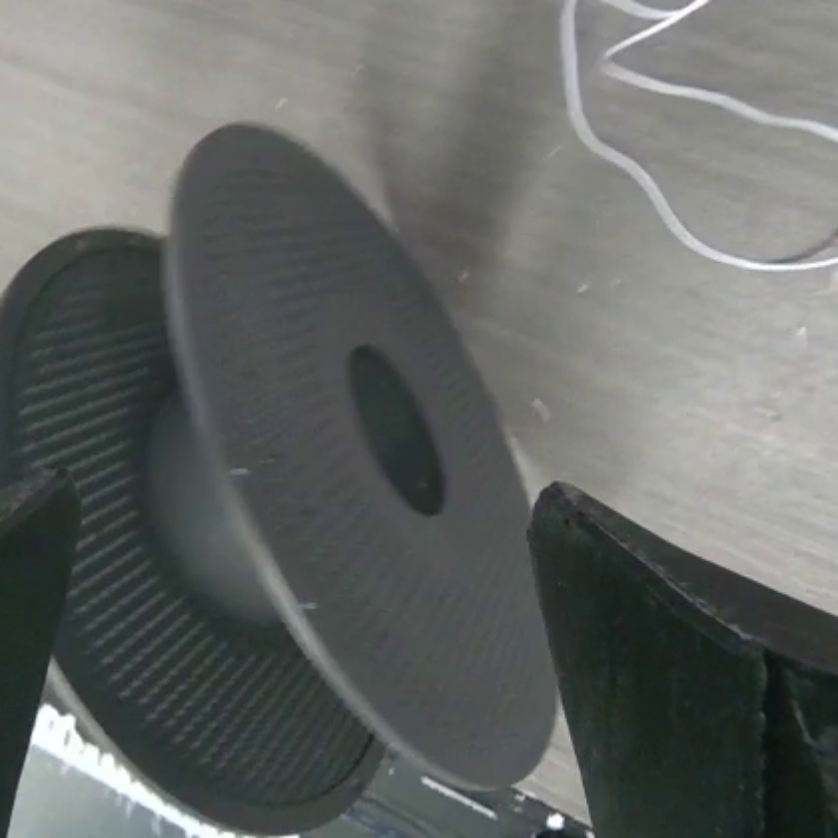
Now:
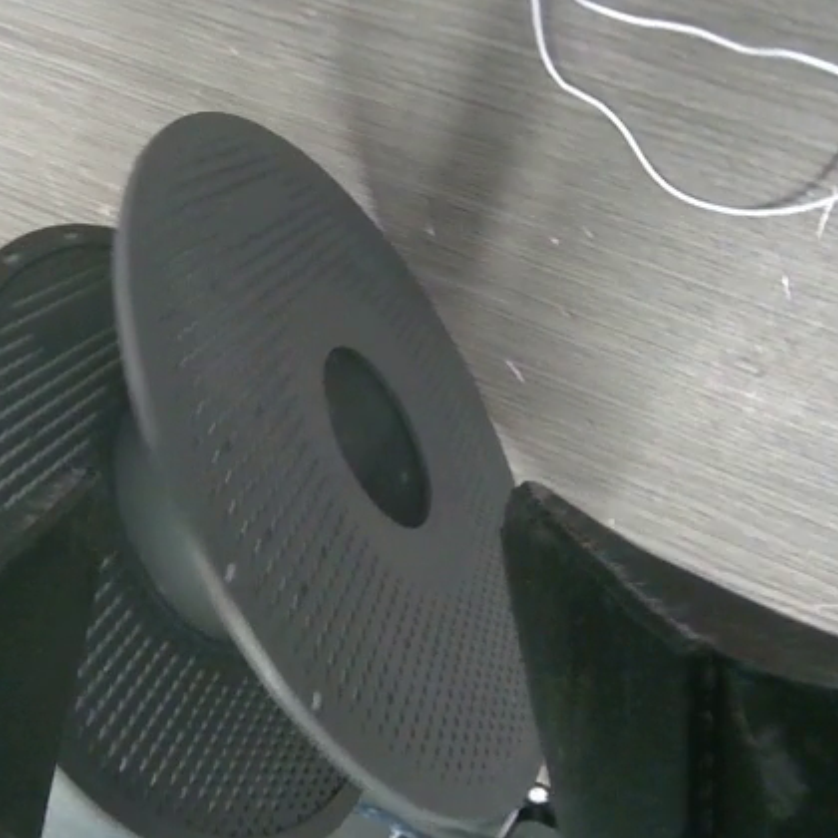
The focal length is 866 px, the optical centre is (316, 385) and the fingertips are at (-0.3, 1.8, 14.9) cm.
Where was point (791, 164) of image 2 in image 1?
[806, 222]
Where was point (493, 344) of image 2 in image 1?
[520, 384]
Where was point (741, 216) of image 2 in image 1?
[760, 270]
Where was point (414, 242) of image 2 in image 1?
[444, 284]
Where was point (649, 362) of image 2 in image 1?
[670, 405]
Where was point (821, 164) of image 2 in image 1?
[835, 223]
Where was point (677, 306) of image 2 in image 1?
[698, 353]
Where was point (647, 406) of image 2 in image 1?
[667, 446]
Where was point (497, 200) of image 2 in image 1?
[525, 249]
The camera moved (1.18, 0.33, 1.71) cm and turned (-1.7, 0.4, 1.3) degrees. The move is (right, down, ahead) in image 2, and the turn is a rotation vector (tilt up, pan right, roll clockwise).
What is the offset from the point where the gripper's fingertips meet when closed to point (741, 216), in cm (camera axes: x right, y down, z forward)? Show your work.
In image 1: (760, 270)
Lens distortion: small, but the shift is too small to rely on once the turn is undone
Depth ~ 28.7 cm
Right of the camera ~ 14.2 cm
Down from the camera ~ -5.7 cm
From the fingertips = (right, down, depth) - fingertips = (14.2, -5.7, 28.7) - (-0.3, 1.8, 14.9) = (14.5, -7.5, 13.8) cm
Would closing now pinch that exact spot? no
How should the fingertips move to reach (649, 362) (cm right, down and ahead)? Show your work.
In image 1: (670, 405)
Lens distortion: small
Without the rotation = (670, 405) rotated by (1.7, -0.4, -1.3) degrees = (663, 371)
Disparity in x = 663 - 649 = 14 px
Pixels from centre = 663 - 316 = 347 px
Depth = (focal length * move right - pixels from centre * move ahead) / disparity = (866 * 1.18 - 347 * 1.71) / 14 = (1021.88 - 593.37) / 14 = 428.51 / 14 = 30.6 cm
Right of the camera = (x - centre x) * depth / focal length = (649 - 316) * 30.6 / 866 = 11.8 cm
Down from the camera = (y - centre y) * depth / focal length = (362 - 385) * 30.6 / 866 = -0.8 cm
From the fingertips = (right, down, depth) - fingertips = (11.8, -0.8, 30.6) - (-0.3, 1.8, 14.9) = (12.1, -2.6, 15.7) cm
Would closing now pinch that exact spot? no
